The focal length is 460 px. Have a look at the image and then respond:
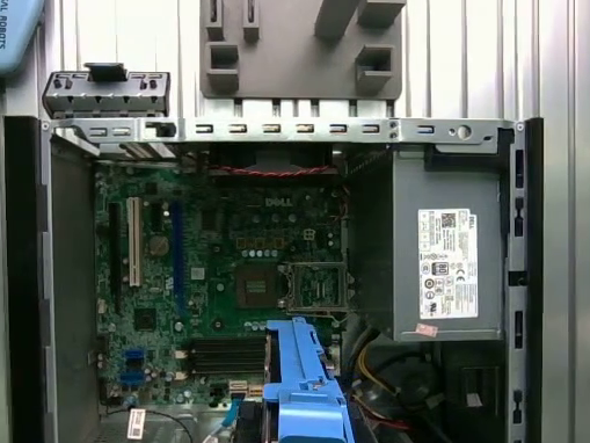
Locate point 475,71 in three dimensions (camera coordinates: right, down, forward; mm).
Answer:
(192, -159, 503)

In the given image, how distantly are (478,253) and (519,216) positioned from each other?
37 mm

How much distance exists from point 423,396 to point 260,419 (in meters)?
0.386

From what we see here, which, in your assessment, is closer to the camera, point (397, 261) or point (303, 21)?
point (397, 261)

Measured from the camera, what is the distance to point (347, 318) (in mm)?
466

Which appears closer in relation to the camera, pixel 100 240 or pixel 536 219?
pixel 536 219

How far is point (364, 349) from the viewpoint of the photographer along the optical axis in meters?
0.443

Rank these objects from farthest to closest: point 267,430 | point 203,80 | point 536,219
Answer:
point 203,80 → point 536,219 → point 267,430

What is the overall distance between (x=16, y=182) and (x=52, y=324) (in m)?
0.095

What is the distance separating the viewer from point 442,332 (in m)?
0.326

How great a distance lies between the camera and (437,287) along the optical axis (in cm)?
32.7

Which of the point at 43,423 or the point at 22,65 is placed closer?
the point at 43,423

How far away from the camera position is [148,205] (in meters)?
0.444

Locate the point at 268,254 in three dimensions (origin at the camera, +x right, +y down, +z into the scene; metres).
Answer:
(-0.027, 0.033, 0.451)

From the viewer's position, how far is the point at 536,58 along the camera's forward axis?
0.510 metres

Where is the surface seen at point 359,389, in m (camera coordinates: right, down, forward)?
(0.066, 0.171, 0.461)

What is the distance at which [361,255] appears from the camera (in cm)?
41.6

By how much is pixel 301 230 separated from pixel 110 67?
0.226 m

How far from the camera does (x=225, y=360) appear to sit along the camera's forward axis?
44.5 centimetres

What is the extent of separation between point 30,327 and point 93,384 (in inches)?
6.73

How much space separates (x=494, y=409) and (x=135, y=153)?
35.1cm

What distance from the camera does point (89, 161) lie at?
0.434m

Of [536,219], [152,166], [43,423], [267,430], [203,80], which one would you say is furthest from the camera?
[203,80]
